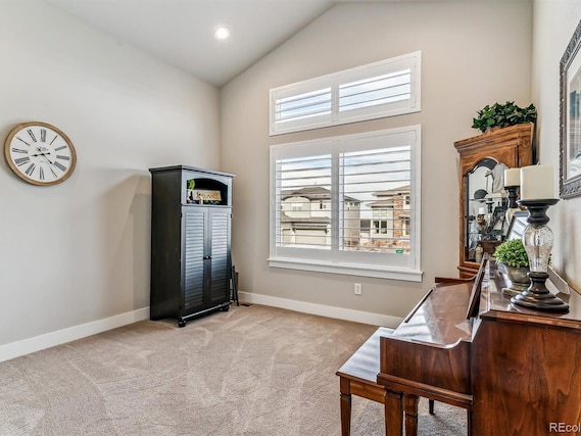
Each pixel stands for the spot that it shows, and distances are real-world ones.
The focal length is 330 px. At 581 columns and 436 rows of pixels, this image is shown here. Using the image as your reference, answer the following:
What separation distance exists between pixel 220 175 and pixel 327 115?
154cm

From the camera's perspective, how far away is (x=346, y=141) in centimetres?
384

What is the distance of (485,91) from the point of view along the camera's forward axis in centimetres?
310

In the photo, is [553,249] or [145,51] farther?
[145,51]

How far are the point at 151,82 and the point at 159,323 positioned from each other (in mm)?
2882

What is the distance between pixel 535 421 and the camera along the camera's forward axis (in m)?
0.97

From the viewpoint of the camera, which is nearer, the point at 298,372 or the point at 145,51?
the point at 298,372

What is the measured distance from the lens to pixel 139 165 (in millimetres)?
3823

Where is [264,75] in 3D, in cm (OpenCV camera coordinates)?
(-35, -196, 446)

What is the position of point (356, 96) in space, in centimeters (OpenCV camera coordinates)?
(77, -141, 378)

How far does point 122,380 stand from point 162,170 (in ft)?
7.27

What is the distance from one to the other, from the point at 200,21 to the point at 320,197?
2416 mm

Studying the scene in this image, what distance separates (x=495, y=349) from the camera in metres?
1.00

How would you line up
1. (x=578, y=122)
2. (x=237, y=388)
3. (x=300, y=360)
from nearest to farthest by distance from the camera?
1. (x=578, y=122)
2. (x=237, y=388)
3. (x=300, y=360)

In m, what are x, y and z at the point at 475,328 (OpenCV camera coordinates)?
(0.62, 0.37, 1.09)

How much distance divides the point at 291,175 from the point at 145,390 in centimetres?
284

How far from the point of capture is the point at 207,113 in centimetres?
470

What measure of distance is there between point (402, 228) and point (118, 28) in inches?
147

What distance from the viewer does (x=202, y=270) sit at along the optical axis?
3903 mm

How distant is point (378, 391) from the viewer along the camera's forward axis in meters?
1.46

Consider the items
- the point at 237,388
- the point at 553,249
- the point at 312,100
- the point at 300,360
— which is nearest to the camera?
the point at 553,249

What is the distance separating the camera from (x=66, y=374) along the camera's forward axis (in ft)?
8.23

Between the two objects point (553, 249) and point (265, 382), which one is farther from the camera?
point (265, 382)
